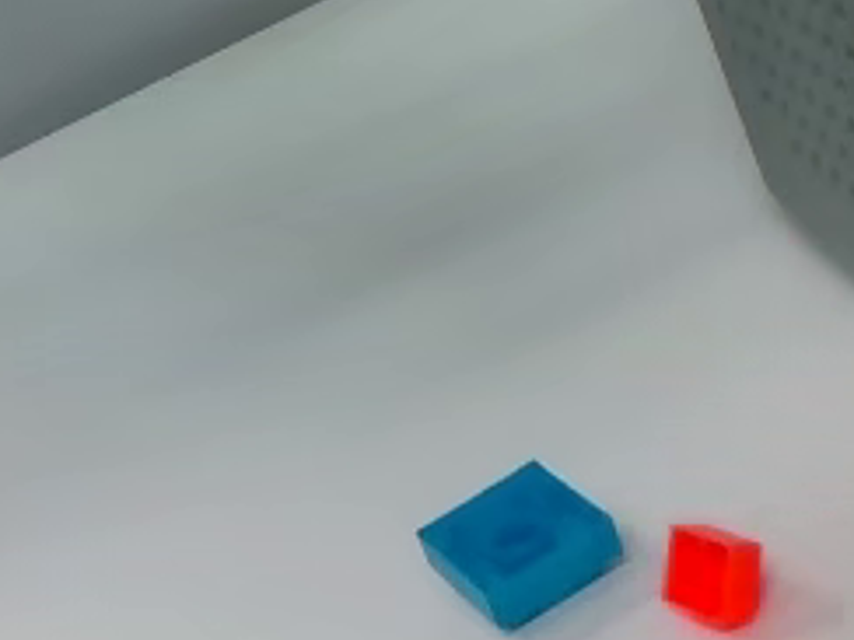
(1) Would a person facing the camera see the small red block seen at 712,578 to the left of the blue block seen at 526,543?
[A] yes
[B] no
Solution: A
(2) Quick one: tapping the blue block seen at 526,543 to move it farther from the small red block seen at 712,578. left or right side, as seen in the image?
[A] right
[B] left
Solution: A
